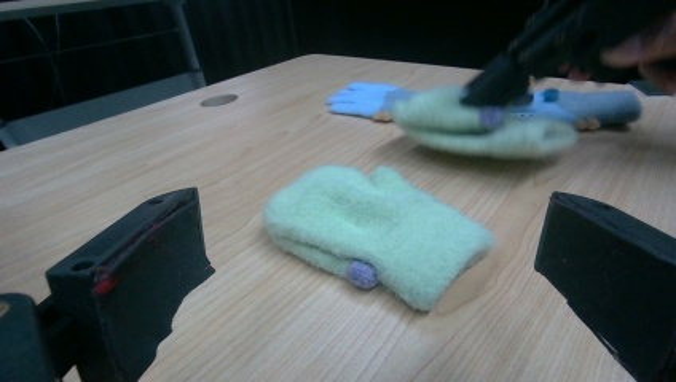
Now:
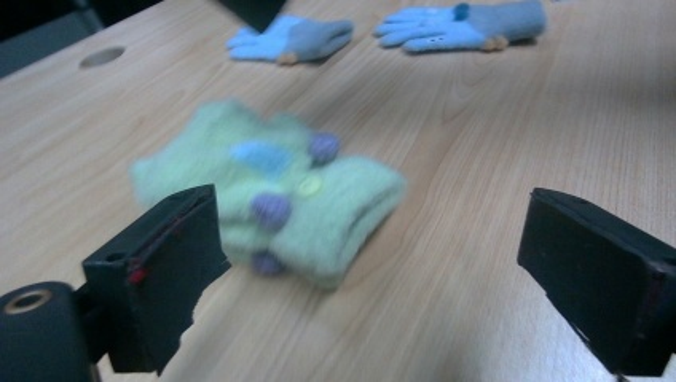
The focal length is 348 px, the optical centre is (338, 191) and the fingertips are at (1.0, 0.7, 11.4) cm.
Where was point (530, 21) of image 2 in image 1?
[623, 107]
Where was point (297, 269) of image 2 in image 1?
[395, 289]
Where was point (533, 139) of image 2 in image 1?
[634, 209]
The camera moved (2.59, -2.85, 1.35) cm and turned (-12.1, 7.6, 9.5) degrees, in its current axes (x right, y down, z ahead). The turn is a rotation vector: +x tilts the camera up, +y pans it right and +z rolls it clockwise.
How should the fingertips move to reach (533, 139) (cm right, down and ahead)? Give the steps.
Match in image 1: (634, 209)
Lens distortion: small
Corrected for the turn = (634, 209) rotated by (12.1, -7.6, -9.5) degrees = (561, 95)
Disparity in y = 95 - 139 = -44 px
Pixels from centre = 95 - 191 = -96 px
Depth = (focal length * move down - pixels from centre * move ahead) / disparity = (348 * (-2.85) - (-96) * 1.35) / (-44) = (-991.8 - (-129.6)) / (-44) = -862.2 / (-44) = 19.6 cm
Right of the camera = (x - centre x) * depth / focal length = (533 - 338) * 19.6 / 348 = 11.0 cm
Down from the camera = (y - centre y) * depth / focal length = (139 - 191) * 19.6 / 348 = -2.9 cm
From the fingertips = (right, down, depth) - fingertips = (11.0, -2.9, 19.6) - (1.0, 0.7, 11.4) = (10.0, -3.6, 8.2) cm
Between the fingers? no
